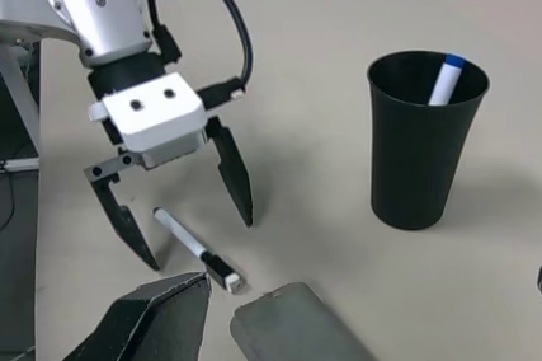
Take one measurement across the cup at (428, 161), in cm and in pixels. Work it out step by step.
True size ≈ 12.4 cm
Opposite edges: (428, 52), (428, 226)
Apparent size = 226 - 52 = 174 px
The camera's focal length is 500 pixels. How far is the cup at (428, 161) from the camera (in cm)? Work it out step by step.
Depth = focal length × true size / apparent size = 500 × 12.4 / 174 = 35.6 cm
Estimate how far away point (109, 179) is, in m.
0.333
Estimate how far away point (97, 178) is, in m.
0.329
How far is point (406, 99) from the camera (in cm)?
36.3
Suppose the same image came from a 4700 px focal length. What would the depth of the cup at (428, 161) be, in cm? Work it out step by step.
Depth = focal length × true size / apparent size = 4700 × 12.4 / 174 = 334.9 cm
